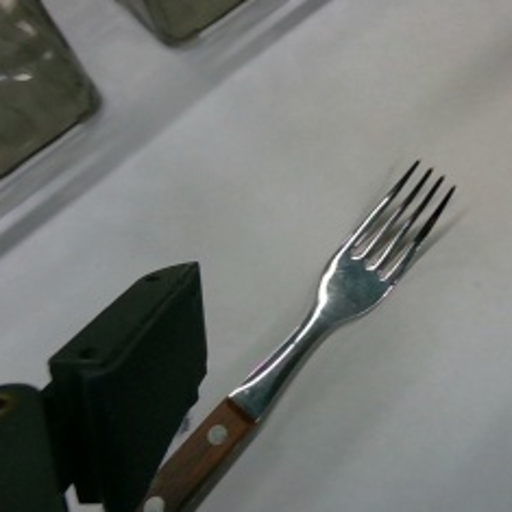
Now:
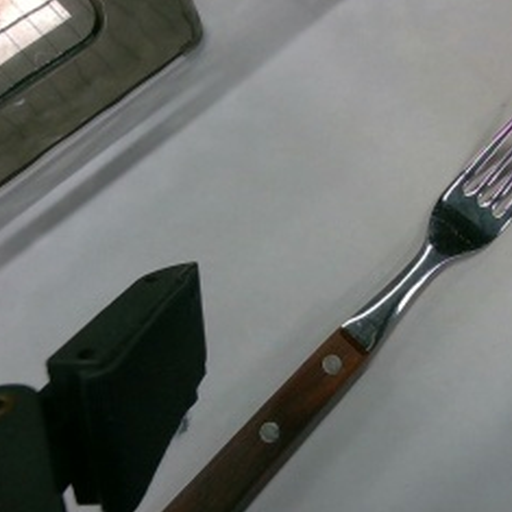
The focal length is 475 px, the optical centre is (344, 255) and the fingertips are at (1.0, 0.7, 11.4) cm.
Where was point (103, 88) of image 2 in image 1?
out of view
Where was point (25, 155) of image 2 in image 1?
out of view
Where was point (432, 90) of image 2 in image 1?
[323, 157]
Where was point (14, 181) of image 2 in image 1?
out of view
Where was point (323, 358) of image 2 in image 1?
[210, 428]
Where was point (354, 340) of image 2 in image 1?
[240, 410]
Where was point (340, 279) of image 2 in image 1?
[231, 347]
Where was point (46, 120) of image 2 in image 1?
out of view
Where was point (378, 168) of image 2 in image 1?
[270, 235]
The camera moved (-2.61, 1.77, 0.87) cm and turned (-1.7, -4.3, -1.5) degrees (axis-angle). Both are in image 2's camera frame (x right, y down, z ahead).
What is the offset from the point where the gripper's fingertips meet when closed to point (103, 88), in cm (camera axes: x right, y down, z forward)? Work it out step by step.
In image 1: out of view, so can't triangulate
Depth ≈ 16.8 cm
Right of the camera = (x - centre x) × depth / focal length = (103 - 344) × 16.8 / 475 = -8.5 cm
Down from the camera = (y - centre y) × depth / focal length = (88 - 255) × 16.8 / 475 = -5.9 cm
From the fingertips = (right, down, depth) - fingertips = (-8.5, -5.9, 16.8) - (1.0, 0.7, 11.4) = (-9.5, -6.6, 5.4) cm
Is that point where the fingertips would close? no
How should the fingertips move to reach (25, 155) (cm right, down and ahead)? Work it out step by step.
In image 1: out of view, so can't triangulate
Depth ≈ 16.5 cm
Right of the camera = (x - centre x) × depth / focal length = (25 - 344) × 16.5 / 475 = -11.1 cm
Down from the camera = (y - centre y) × depth / focal length = (155 - 255) × 16.5 / 475 = -3.5 cm
From the fingertips = (right, down, depth) - fingertips = (-11.1, -3.5, 16.5) - (1.0, 0.7, 11.4) = (-12.1, -4.2, 5.1) cm
Is that point where the fingertips would close? no
